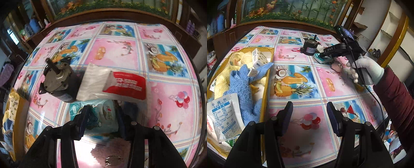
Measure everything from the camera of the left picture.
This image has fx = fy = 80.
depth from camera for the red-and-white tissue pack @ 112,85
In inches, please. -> 4.2
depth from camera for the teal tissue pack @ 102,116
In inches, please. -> 4.1
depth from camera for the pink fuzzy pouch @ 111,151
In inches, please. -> 3.8
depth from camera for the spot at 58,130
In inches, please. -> 2.7
